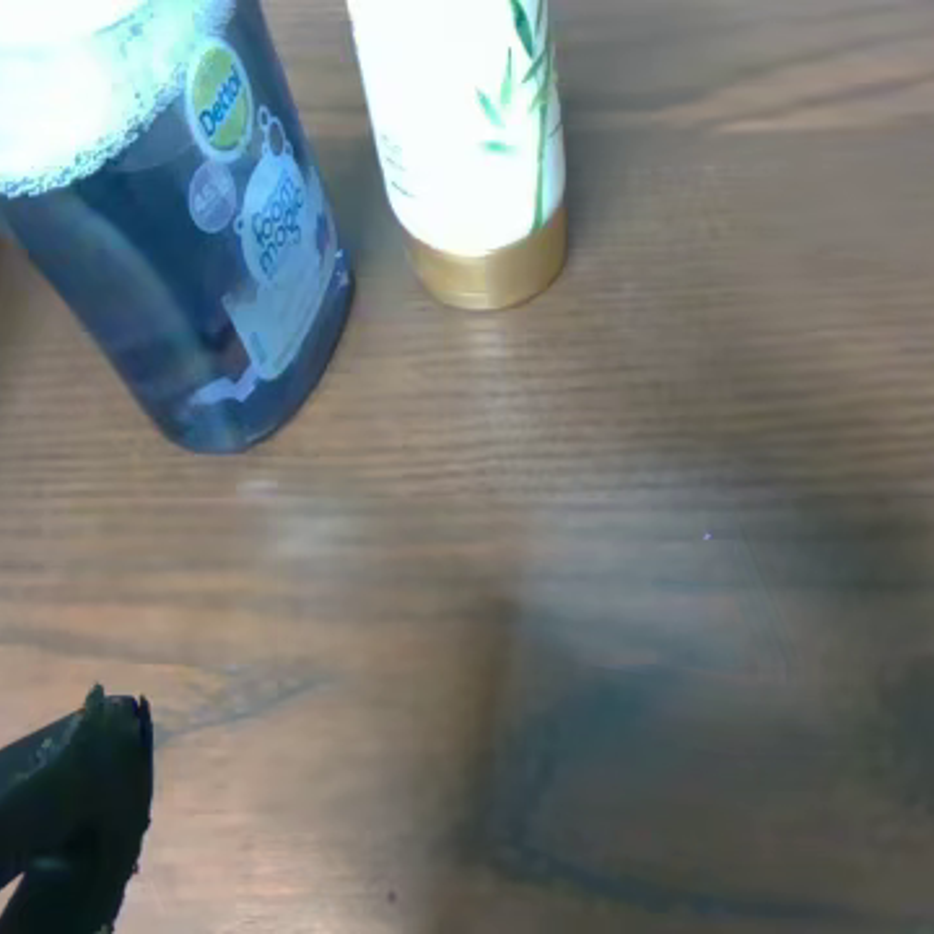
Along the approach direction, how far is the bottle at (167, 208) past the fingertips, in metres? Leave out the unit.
0.099
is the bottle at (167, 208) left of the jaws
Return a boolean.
true
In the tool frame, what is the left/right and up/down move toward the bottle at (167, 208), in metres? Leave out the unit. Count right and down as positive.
[-0.078, -0.048]
